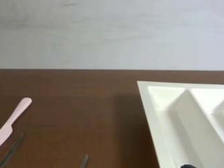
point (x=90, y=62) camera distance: 0.613 m
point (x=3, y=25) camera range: 0.539 m
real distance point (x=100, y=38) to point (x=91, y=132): 0.289 m
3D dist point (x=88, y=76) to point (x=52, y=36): 0.139 m
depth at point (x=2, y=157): 0.304 m
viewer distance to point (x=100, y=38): 0.589 m
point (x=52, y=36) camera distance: 0.569 m
